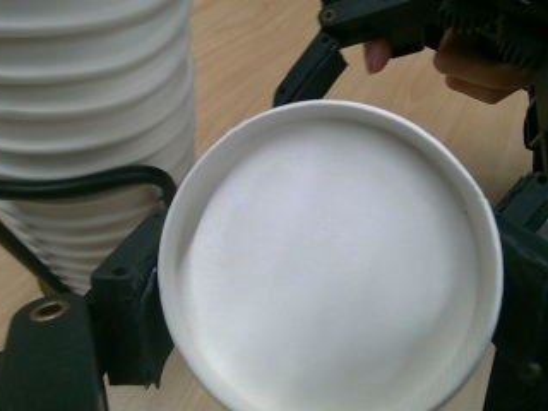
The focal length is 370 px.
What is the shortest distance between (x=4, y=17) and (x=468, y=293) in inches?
4.59

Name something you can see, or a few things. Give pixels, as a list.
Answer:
- black wire holder [65, 184]

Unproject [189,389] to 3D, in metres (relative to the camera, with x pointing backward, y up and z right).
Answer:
(-0.201, -0.100, -0.046)

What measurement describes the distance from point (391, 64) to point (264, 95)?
157mm

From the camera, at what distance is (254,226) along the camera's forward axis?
0.249ft

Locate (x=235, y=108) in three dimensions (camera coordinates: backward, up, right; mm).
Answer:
(-334, 87, -34)

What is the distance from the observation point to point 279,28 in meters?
0.42

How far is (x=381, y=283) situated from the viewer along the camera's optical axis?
0.07 m

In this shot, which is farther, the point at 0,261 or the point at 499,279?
the point at 0,261

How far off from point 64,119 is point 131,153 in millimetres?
25

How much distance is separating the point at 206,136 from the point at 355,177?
25.2 centimetres

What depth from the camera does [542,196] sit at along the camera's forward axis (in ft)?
0.40

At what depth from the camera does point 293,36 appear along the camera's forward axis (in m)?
0.42

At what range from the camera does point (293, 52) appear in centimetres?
39.8

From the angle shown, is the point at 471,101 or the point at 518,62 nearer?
the point at 518,62

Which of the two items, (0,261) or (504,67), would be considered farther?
(0,261)

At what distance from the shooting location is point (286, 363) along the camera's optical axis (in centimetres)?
7.2

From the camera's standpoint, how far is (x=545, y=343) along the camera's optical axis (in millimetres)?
65
